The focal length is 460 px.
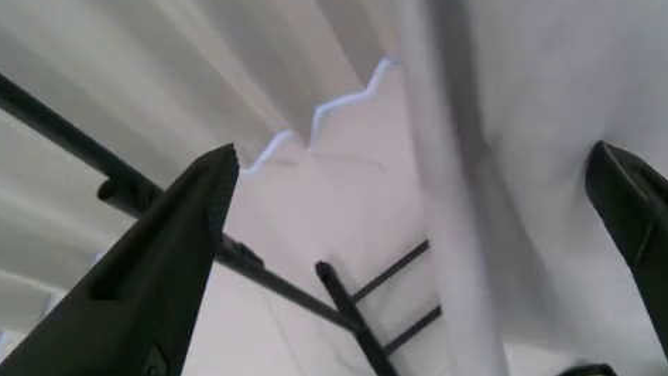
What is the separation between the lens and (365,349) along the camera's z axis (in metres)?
1.00

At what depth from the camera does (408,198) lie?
3.780 feet

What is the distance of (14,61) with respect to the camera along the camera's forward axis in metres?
0.89

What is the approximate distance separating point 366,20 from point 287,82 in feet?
0.89

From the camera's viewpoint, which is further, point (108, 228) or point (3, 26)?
point (108, 228)

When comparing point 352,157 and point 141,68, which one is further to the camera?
point 352,157

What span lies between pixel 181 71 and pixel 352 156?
48.1 cm

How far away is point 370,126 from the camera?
1.29m

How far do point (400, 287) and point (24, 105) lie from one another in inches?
33.52

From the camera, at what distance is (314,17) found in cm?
110.1

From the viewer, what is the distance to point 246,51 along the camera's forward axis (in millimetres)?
1092

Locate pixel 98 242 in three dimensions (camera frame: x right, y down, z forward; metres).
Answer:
(-0.625, 0.144, 1.280)

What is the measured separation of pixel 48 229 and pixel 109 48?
0.50 metres

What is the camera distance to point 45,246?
1.21 m

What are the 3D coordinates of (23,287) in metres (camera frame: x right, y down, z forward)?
(-0.774, 0.248, 1.217)

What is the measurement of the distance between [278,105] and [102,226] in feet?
1.82

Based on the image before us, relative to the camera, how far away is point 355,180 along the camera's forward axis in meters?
1.23

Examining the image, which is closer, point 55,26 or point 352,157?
point 55,26

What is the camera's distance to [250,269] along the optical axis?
651 millimetres

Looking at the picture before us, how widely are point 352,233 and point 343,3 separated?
57.8 cm

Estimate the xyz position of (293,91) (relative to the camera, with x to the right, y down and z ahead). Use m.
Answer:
(-0.109, -0.264, 1.254)
